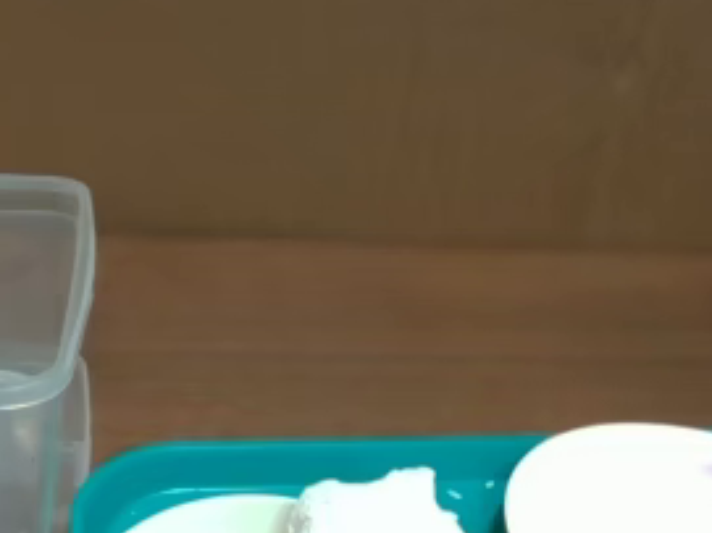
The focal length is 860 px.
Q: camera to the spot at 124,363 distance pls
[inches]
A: roughly 17.5 inches
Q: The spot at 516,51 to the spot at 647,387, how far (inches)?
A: roughly 9.6 inches
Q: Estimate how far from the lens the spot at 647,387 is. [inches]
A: roughly 20.2 inches
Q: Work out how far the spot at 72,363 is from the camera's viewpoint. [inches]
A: roughly 9.7 inches
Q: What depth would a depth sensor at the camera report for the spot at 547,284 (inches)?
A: roughly 24.7 inches
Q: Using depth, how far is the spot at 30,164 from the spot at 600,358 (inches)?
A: roughly 15.3 inches
